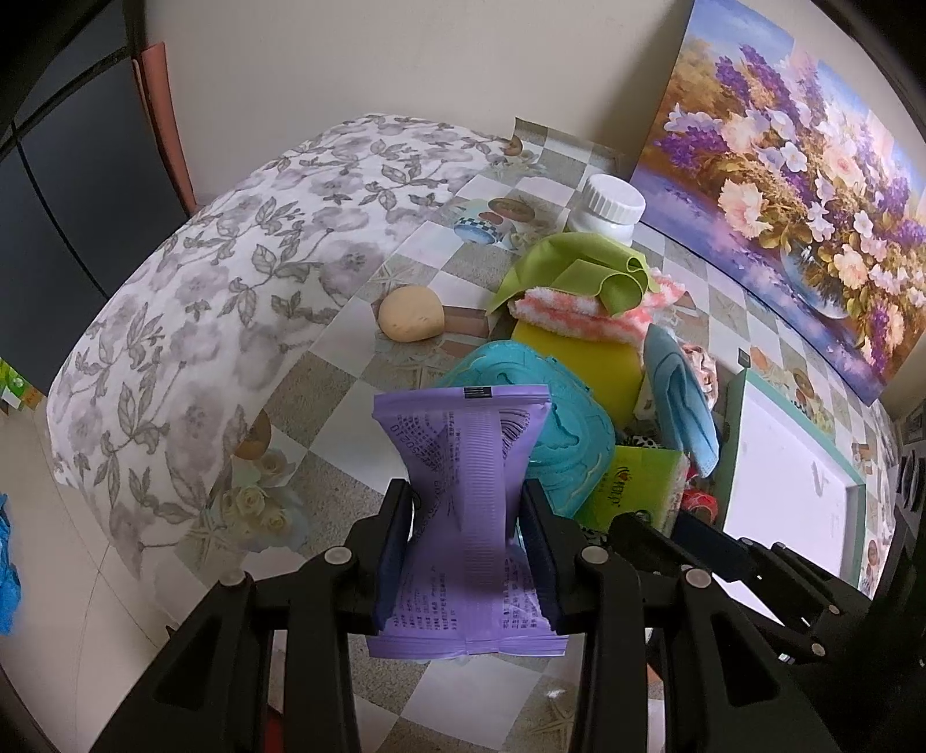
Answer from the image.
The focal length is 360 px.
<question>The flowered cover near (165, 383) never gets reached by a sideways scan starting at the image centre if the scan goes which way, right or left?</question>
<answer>right</answer>
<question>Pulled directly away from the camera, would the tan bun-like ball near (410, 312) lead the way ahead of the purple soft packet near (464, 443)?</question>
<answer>yes</answer>
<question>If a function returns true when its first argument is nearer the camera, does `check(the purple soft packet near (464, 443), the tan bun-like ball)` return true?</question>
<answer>yes</answer>
